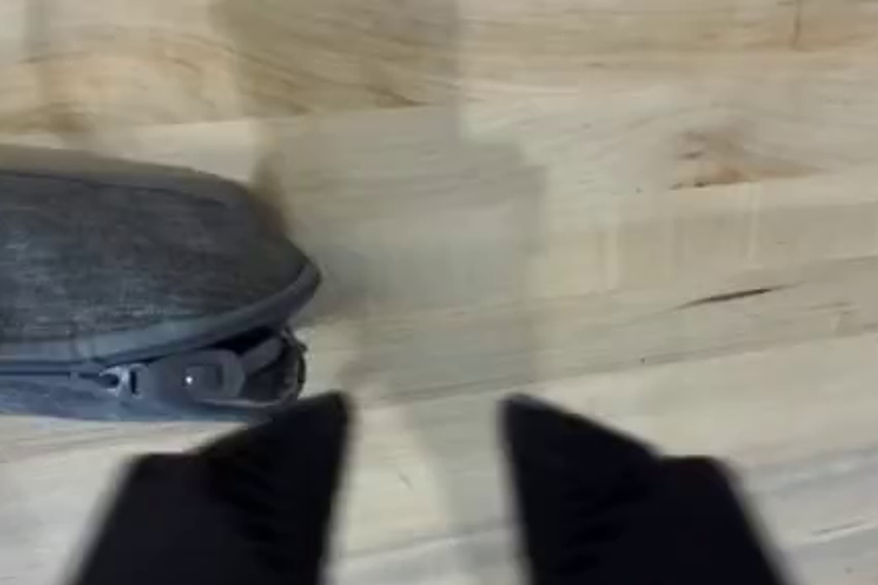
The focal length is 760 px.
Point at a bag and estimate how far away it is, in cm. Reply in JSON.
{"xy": [75, 296], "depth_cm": 23.5}
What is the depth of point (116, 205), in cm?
25.7
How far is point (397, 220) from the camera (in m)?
0.323
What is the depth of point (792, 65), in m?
0.332
